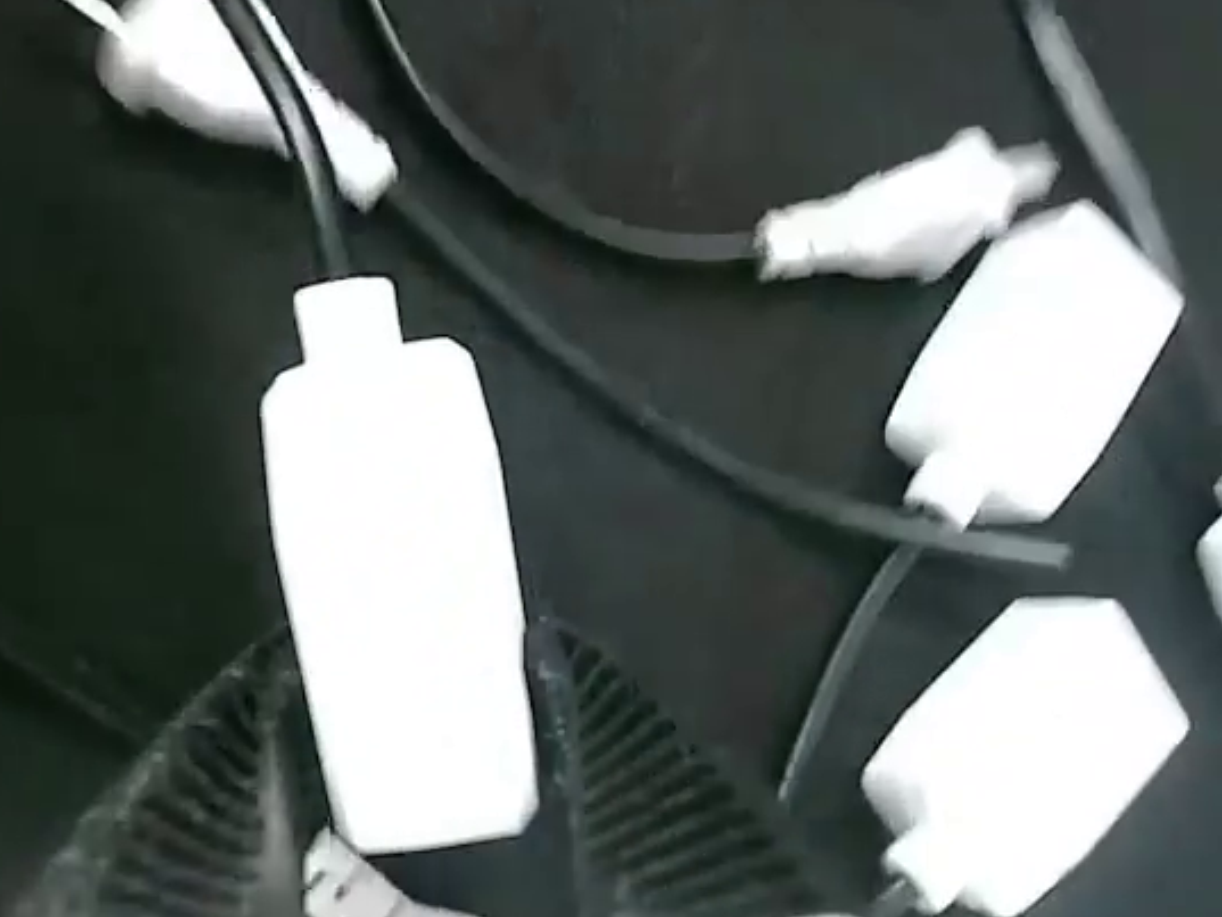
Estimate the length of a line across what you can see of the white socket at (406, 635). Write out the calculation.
Real size ~ 6.3 cm
Edge pixels: (352, 277), (439, 846)
Size in the image = sqrt((439 - 352)**2 + (846 - 277)**2) = 576 px
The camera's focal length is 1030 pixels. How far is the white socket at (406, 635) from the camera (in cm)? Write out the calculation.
Distance from the camera = focal length * real size / size in the image = 1030 * 6.3 / 576 = 11.3 cm
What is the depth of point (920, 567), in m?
0.19
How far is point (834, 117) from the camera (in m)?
0.19
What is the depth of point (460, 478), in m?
0.11
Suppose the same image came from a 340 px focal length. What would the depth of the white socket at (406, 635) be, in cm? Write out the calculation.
Distance from the camera = focal length * real size / size in the image = 340 * 6.3 / 576 = 3.7 cm
